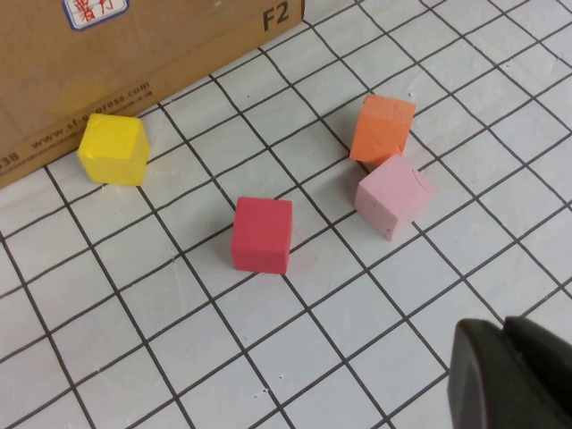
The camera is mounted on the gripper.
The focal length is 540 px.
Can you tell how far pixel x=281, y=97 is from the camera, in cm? 43.5 cm
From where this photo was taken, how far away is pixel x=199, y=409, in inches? 12.8 in
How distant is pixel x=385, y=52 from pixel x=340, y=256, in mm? 193 mm
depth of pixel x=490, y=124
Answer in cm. 41.6 cm
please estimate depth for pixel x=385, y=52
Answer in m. 0.455 m
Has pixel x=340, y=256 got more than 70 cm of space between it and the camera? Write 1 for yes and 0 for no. 0
